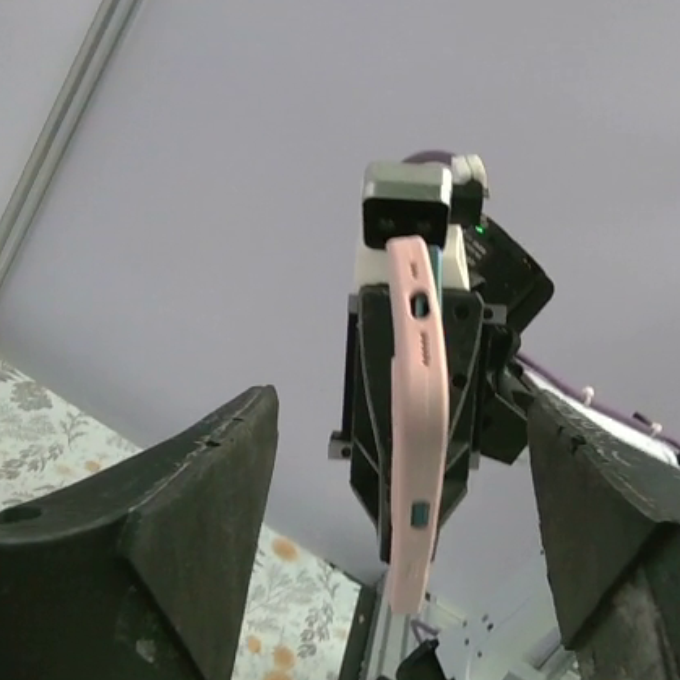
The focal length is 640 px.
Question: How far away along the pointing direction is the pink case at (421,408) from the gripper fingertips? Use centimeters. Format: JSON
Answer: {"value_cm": 0.9}

